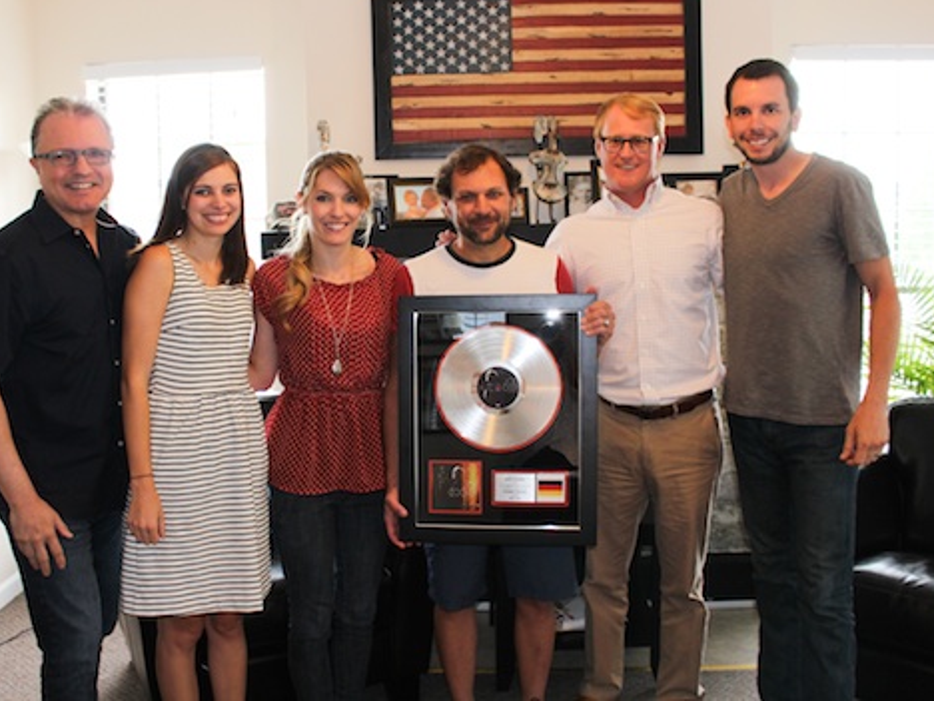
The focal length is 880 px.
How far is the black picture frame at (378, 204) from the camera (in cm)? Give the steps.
Endpoints: (380, 174), (380, 228)
Physical size ≈ 24.1 cm
Size in the image = 228 - 174 = 54 px
Depth = focal length · physical size / size in the image = 880 · 24.1 / 54 = 392.7 cm
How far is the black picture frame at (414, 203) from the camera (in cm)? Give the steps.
Endpoints: (389, 203), (443, 204)
Physical size ≈ 24.1 cm
Size in the image = √((443 - 389)² + (204 - 203)²) = 54 px
Depth = focal length · physical size / size in the image = 880 · 24.1 / 54 = 392.7 cm
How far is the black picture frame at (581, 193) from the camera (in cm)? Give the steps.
Endpoints: (581, 171), (581, 212)
Physical size ≈ 18.3 cm
Size in the image = 212 - 171 = 41 px
Depth = focal length · physical size / size in the image = 880 · 18.3 / 41 = 392.8 cm
